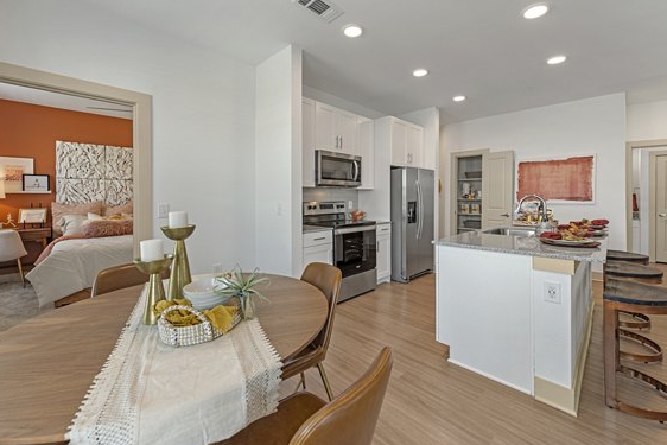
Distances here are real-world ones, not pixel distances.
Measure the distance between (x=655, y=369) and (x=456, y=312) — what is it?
54.5 inches

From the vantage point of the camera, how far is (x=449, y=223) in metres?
5.98

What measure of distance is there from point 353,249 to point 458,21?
253cm

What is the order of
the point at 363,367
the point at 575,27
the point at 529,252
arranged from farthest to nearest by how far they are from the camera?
the point at 575,27 → the point at 363,367 → the point at 529,252

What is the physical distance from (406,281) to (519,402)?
2.62 metres

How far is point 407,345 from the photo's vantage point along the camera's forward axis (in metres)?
2.49

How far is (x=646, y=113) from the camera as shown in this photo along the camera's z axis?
4845mm

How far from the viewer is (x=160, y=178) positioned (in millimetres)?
2712

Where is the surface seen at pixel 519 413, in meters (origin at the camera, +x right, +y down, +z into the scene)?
(1.04, 1.07, 1.69)

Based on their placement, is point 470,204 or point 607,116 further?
point 470,204

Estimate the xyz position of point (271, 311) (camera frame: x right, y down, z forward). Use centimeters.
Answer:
(-25, 36, 122)

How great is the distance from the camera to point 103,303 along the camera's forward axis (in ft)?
4.32

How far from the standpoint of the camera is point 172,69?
2761 millimetres

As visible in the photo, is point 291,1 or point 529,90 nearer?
point 291,1

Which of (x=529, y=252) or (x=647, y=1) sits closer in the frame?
(x=529, y=252)

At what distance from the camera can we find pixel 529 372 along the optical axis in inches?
72.7

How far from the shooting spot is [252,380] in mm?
765

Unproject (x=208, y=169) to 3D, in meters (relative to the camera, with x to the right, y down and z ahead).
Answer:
(-1.27, -0.54, 3.00)

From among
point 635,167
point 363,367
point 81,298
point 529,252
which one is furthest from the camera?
point 635,167

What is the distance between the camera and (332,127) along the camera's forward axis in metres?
3.83

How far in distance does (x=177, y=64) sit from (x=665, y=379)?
14.8ft

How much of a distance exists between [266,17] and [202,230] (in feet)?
6.61

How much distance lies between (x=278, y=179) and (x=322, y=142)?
93 centimetres
